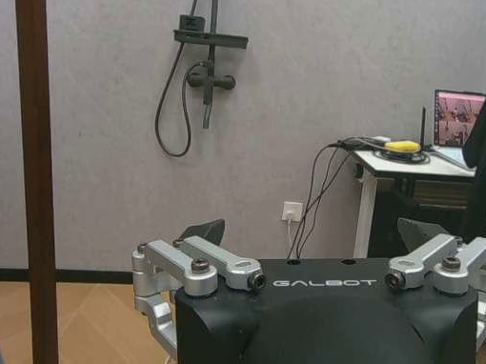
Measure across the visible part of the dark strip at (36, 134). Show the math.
True span ≈ 5.3 cm
Edges: (23, 135), (50, 134)
Span in pixels = √((50 - 23)² + (135 - 134)²) = 27 px
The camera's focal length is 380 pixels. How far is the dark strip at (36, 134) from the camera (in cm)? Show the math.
Depth = focal length × true span / span in pixels = 380 × 5.3 / 27 = 74.6 cm
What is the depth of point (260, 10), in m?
1.543
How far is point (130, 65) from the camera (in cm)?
153.2
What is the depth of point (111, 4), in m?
1.484
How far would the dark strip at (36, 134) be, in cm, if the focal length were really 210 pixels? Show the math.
Depth = focal length × true span / span in pixels = 210 × 5.3 / 27 = 41.2 cm
